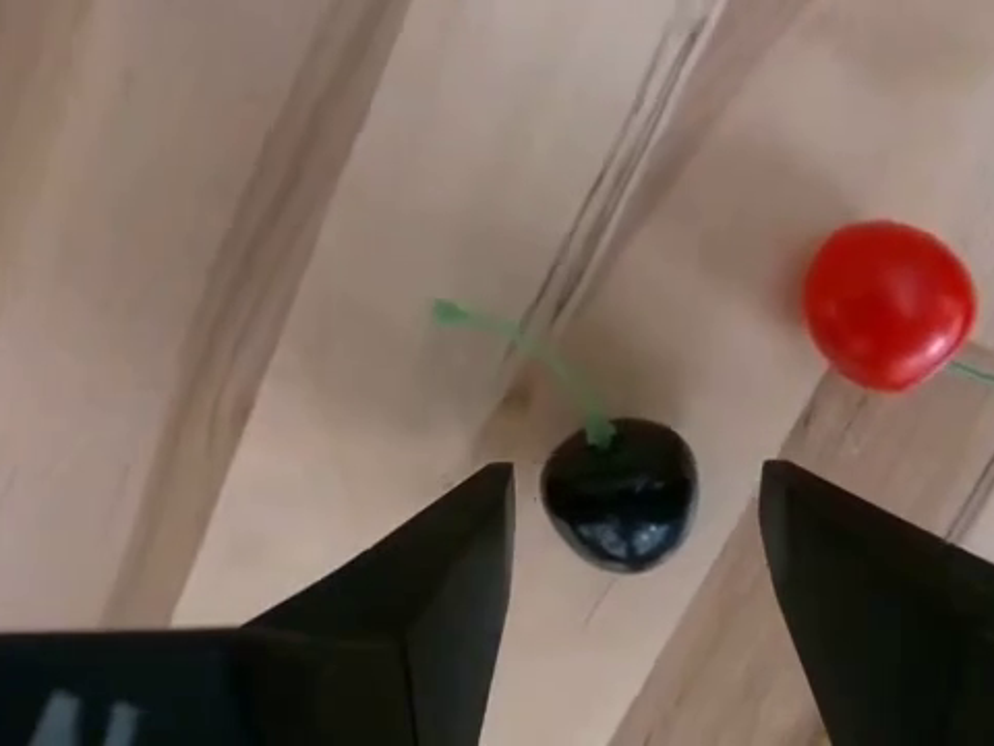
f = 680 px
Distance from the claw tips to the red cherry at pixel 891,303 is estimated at 46 mm.
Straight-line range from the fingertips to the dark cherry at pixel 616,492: 9 mm.
